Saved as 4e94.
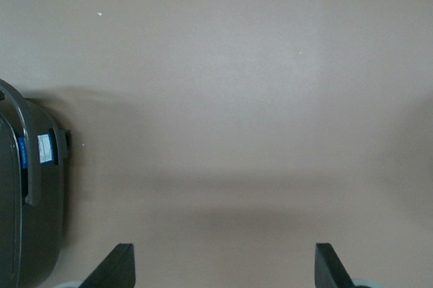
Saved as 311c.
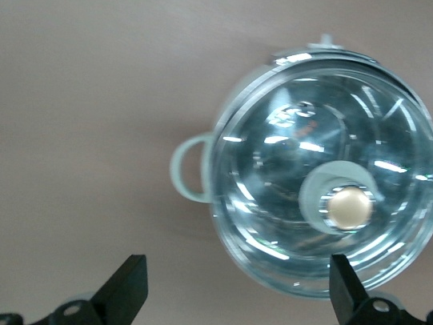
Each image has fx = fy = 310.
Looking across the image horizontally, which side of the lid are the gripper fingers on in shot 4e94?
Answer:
right
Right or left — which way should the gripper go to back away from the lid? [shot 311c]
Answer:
left
